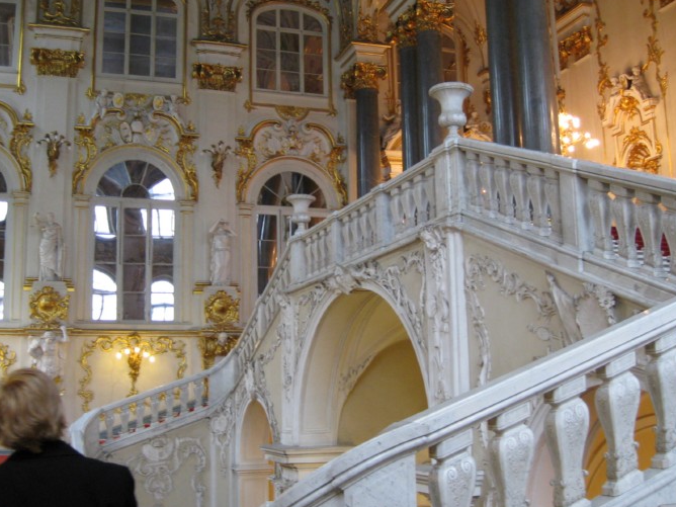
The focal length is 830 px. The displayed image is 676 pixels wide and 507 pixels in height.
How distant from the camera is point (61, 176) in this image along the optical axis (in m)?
15.3

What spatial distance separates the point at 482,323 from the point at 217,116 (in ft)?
35.4

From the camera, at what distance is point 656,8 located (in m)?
13.4

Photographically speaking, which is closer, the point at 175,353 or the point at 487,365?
the point at 487,365

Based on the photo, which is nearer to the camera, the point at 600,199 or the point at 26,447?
the point at 26,447

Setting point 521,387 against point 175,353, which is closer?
point 521,387

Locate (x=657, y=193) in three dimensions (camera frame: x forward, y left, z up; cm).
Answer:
(482, -185, 35)

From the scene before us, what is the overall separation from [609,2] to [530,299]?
1045cm

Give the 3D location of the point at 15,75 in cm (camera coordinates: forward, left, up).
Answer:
(1548, 604, 334)

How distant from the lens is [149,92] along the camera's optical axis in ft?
53.0

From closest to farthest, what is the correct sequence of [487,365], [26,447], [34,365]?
[26,447] < [487,365] < [34,365]

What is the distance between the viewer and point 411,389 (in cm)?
1103

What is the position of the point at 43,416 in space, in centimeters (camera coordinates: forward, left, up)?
(233, 83, -46)

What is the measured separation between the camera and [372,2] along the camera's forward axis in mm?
16677

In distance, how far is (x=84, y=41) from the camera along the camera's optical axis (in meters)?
16.0

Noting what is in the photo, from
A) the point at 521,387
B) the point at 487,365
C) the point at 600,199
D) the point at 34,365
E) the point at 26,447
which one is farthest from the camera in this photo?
the point at 34,365

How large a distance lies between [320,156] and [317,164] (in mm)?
187

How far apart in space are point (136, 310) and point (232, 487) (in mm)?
4072

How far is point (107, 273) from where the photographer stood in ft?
50.6

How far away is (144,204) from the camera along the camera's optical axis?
15789mm

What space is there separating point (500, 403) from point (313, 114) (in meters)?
14.5

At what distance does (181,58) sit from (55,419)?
15.0 meters

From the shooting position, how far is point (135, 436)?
12.8 metres
